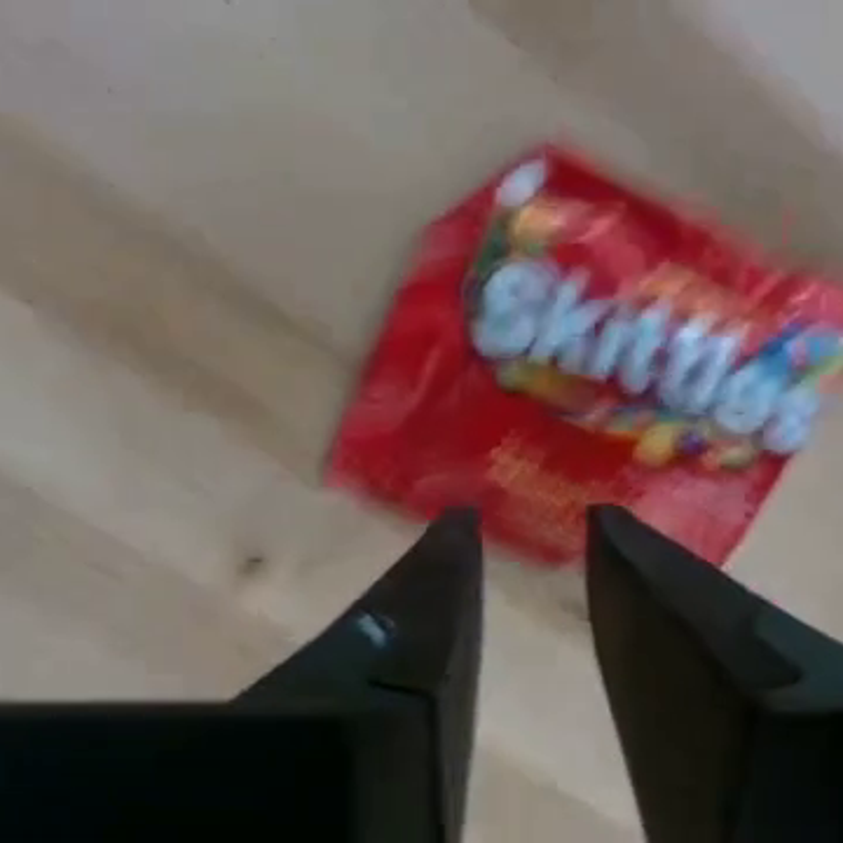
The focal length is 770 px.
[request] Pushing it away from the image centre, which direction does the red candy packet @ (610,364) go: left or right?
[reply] right
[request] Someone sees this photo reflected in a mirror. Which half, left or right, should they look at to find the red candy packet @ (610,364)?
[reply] left
